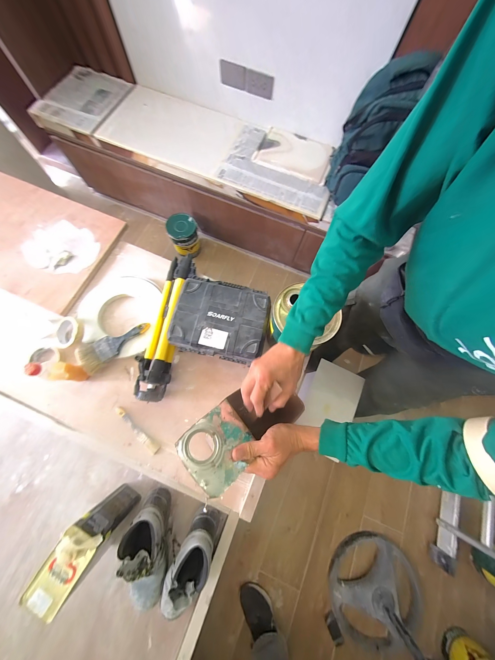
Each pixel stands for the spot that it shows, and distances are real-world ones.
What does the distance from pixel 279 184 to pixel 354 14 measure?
0.59m

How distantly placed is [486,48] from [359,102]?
0.86m

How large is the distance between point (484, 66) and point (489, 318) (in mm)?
222

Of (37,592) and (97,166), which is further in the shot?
(97,166)

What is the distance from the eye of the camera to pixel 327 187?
0.99 metres

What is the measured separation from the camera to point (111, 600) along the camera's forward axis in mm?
664

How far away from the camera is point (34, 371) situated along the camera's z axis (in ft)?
1.61

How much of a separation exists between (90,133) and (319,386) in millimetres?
1592

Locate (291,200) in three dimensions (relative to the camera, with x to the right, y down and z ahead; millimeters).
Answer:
(199, -590, 964)

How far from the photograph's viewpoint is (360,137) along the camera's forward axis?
728 mm

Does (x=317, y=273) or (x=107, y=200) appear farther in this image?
(x=107, y=200)

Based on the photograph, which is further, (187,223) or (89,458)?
(187,223)

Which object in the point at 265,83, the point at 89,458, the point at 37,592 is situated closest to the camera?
the point at 37,592

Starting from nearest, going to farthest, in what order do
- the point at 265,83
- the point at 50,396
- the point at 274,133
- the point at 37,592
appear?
the point at 37,592, the point at 50,396, the point at 265,83, the point at 274,133

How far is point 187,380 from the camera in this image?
2.163ft

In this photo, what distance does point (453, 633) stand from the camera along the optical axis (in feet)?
3.05

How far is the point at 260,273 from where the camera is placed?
139.1 cm

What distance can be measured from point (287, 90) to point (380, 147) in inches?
22.61

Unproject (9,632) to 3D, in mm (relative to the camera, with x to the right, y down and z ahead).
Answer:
(-714, 908, 634)

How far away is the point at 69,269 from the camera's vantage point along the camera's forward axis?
721 mm

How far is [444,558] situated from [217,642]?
3.488 ft

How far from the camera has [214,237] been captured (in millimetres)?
1382

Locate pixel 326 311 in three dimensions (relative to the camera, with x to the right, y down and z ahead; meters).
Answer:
(0.127, -0.030, 0.339)
